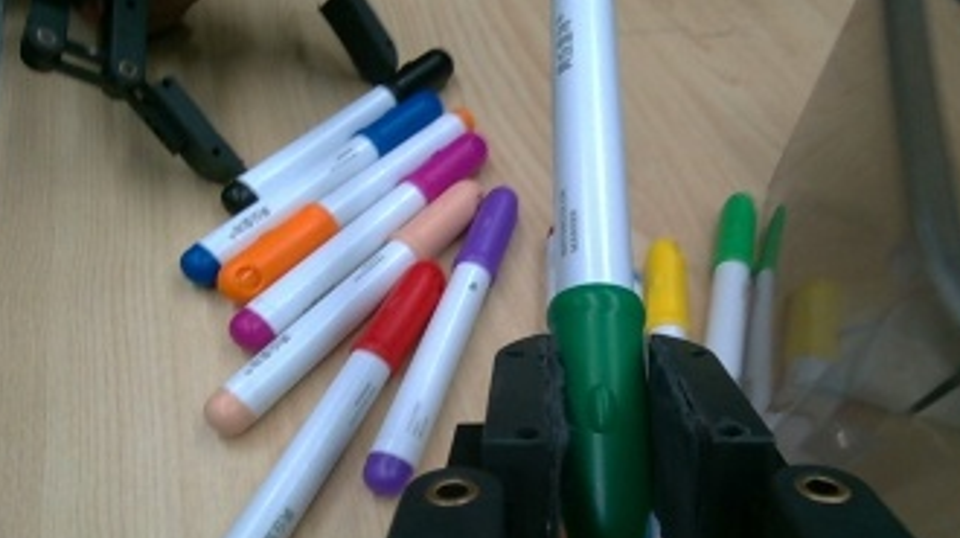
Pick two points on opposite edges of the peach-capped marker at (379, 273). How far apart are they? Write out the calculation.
Real size ≈ 13.3 cm
Edge pixels: (213, 426), (477, 184)
Size in pixels = √((477 - 213)² + (426 - 184)²) = 358 px
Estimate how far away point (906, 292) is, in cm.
11.5
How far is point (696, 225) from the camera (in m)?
0.29
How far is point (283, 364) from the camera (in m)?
0.20
